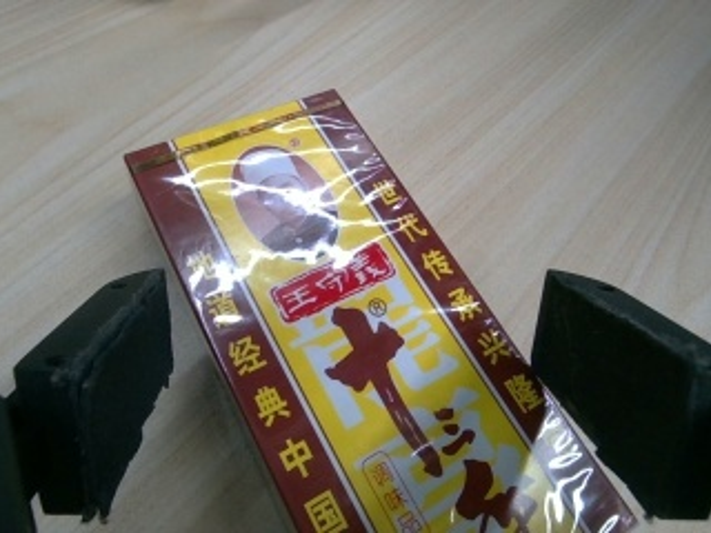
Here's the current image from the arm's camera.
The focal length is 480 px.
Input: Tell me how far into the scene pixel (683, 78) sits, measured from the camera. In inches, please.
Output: 8.0 in
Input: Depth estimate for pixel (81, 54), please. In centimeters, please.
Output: 15.0 cm
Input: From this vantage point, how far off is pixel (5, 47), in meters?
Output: 0.145 m
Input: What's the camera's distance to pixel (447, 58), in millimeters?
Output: 182 mm
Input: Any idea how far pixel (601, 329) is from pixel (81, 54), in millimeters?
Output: 167 mm
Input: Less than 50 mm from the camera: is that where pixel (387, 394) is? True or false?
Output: False
